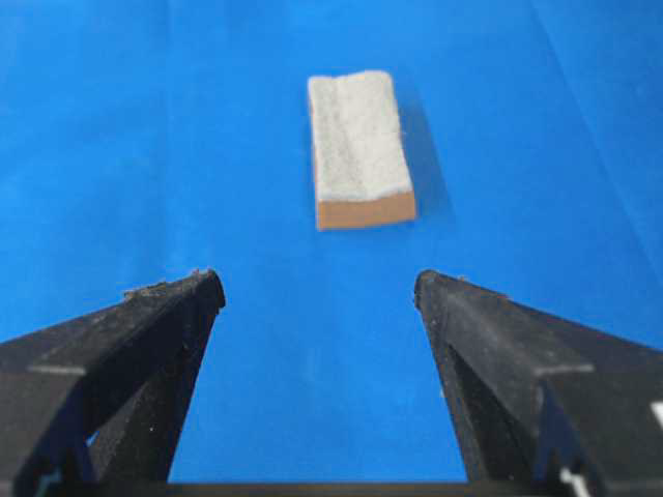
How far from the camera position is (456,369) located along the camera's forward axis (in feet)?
0.457

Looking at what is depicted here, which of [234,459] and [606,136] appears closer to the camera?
[234,459]

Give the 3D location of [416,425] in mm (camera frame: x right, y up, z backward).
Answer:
(44, -82, -330)

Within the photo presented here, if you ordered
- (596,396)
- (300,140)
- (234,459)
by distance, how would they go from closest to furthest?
1. (596,396)
2. (234,459)
3. (300,140)

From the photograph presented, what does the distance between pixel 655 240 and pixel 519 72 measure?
0.525 ft

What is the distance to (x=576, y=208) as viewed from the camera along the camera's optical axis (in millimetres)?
401

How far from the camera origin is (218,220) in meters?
0.417

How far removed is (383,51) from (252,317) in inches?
9.51

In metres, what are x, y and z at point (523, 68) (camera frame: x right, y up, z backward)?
(0.139, 0.135, -0.477)

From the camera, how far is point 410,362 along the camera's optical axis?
1.149 ft

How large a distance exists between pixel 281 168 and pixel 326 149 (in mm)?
45

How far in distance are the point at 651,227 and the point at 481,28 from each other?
20.8cm

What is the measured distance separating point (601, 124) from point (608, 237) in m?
0.093

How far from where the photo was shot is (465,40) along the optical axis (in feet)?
1.641

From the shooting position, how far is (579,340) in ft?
0.321

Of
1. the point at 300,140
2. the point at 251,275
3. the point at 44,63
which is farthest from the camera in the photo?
the point at 44,63

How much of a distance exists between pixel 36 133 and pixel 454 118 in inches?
11.52

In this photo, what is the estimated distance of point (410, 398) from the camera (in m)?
0.339

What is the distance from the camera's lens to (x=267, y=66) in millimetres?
501

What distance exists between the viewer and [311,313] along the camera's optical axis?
37.3 cm

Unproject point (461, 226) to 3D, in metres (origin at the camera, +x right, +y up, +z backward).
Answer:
(0.079, 0.019, -0.400)

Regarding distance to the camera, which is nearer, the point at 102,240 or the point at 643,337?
the point at 643,337
